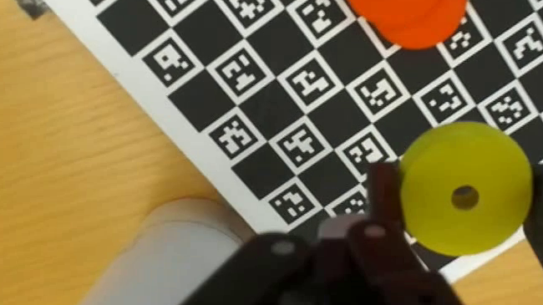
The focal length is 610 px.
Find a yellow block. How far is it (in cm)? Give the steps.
Location: (464, 166)
Edge pixels: (466, 122), (466, 254)
Apparent size = 254 − 122 = 132 px
Physical size ≈ 3.7 cm
Distance = focal length × physical size ÷ apparent size = 610 × 3.7 ÷ 132 = 17.1 cm
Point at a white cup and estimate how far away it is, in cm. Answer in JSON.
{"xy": [193, 233], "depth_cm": 25.8}
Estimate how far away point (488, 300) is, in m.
0.318
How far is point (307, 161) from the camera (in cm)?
26.3
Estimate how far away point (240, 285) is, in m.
0.107
